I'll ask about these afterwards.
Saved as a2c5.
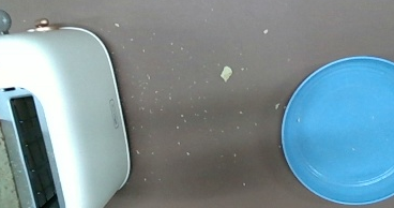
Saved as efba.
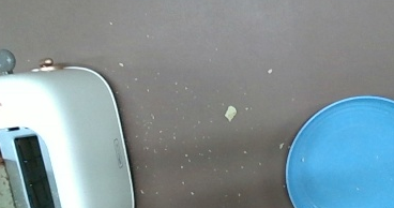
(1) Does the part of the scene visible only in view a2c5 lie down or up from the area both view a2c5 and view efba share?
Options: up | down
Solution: down
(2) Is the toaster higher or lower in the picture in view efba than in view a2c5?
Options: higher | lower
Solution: lower
